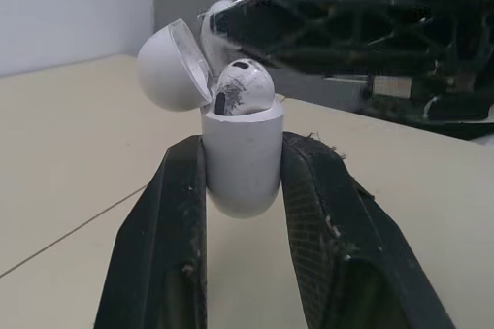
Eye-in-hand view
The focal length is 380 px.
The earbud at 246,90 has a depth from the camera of 0.09 metres.
